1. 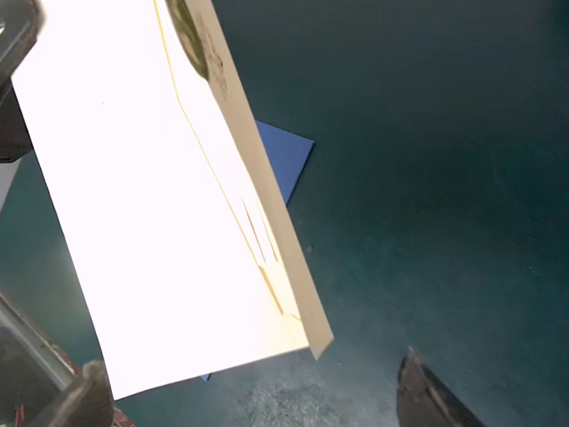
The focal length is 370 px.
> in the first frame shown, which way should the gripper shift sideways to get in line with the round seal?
left
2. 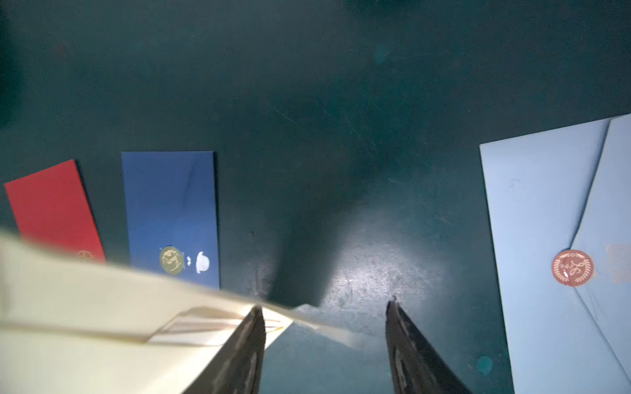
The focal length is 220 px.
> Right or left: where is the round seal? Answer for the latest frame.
right
